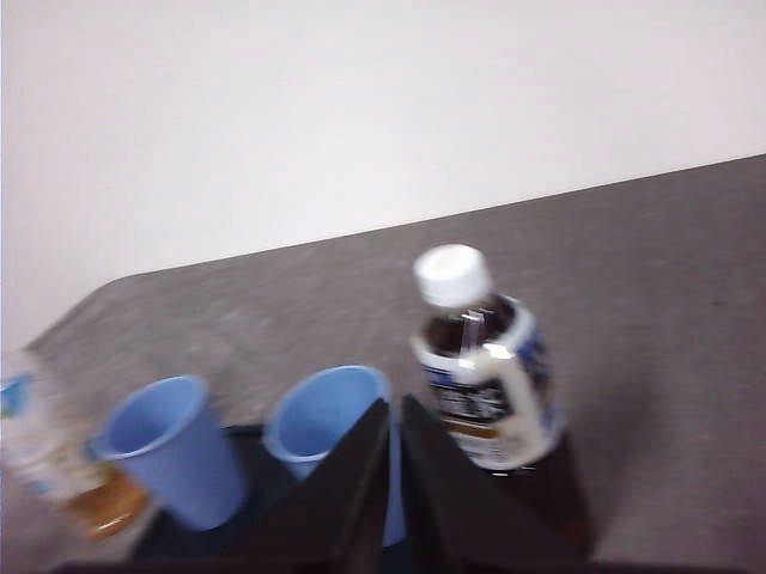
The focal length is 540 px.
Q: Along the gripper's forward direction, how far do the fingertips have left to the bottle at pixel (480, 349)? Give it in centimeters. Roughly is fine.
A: Around 13 cm to go.
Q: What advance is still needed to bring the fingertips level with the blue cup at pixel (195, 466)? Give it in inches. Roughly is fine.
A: About 9 in, forward only.
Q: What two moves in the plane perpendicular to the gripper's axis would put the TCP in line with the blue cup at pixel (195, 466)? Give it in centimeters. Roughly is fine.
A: Go 15 cm left and 20 cm down.
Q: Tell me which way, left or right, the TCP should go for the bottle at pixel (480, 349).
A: Right, no doubt.
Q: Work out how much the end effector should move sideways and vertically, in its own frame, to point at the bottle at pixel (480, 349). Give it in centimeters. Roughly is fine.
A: It's 4 cm right and 5 cm down.
